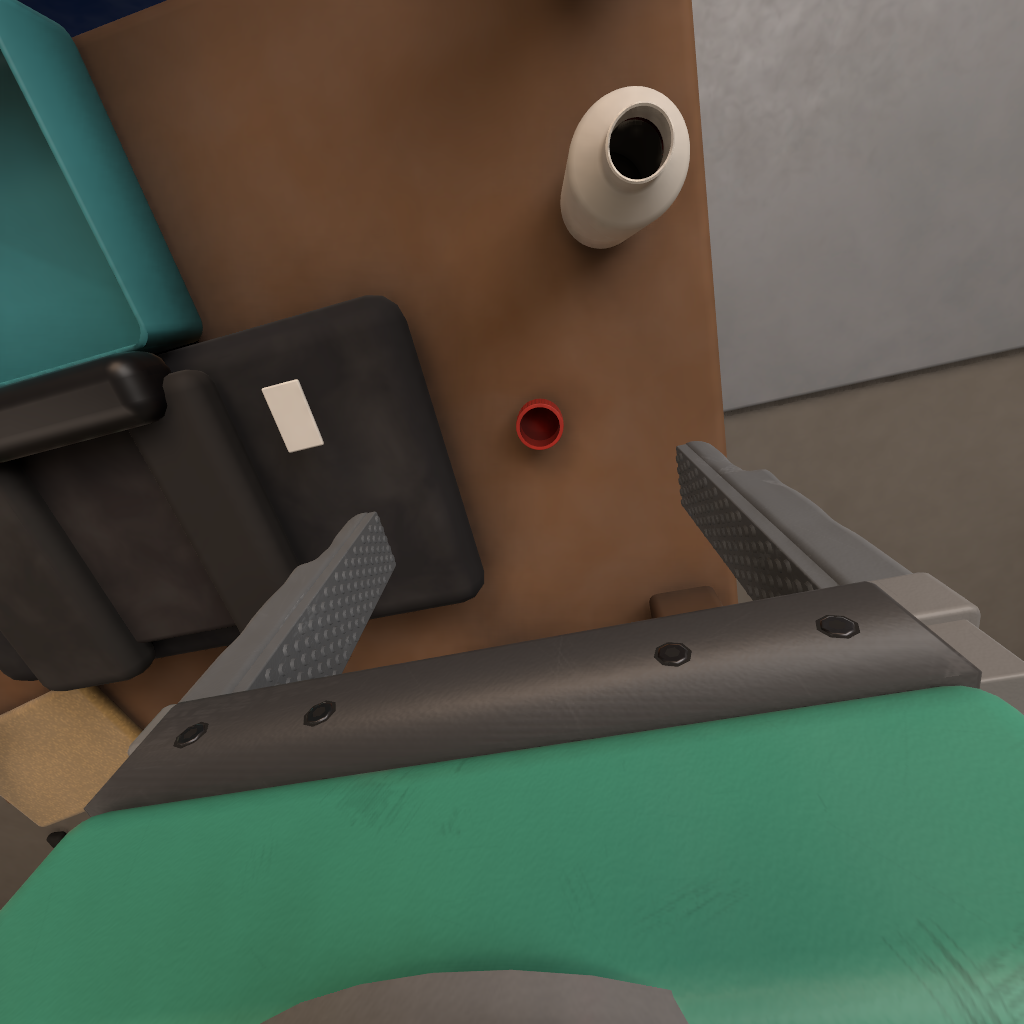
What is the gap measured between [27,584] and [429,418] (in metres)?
0.262

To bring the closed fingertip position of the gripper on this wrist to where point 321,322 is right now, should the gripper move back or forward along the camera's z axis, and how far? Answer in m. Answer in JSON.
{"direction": "forward", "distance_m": 0.074}

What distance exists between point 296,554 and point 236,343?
126 mm

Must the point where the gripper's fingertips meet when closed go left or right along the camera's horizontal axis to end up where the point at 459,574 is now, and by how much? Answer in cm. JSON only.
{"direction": "left", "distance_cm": 3.9}

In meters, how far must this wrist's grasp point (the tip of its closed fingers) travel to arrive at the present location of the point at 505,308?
0.149

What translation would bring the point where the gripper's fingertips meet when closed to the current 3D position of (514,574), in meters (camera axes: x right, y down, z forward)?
(-0.004, 0.045, 0.165)

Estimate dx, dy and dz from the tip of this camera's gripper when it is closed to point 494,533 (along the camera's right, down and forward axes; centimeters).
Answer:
(-1.8, 1.6, 15.3)

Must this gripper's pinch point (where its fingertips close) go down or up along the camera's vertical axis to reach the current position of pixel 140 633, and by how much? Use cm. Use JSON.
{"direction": "down", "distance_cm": 8.1}

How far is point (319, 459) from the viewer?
287mm

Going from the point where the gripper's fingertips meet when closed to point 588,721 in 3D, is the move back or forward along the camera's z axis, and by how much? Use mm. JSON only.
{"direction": "back", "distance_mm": 127}

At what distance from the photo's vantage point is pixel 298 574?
0.148m

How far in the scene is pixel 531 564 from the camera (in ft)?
1.137

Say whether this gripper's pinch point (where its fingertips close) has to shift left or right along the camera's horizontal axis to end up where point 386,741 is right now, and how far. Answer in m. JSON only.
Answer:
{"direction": "left", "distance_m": 0.022}

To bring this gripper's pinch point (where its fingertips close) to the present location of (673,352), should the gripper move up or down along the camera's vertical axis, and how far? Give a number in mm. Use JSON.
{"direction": "up", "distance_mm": 90}

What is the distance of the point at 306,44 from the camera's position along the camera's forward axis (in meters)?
0.240

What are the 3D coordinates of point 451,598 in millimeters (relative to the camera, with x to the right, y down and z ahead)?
(-39, 56, 322)

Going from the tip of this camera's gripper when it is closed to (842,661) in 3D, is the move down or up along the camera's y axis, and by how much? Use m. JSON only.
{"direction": "down", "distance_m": 0.019}

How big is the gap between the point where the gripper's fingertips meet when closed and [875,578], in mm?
116

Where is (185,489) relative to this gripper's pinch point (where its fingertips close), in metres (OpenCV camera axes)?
(-0.184, -0.011, 0.086)

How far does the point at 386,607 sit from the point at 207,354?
0.179 meters
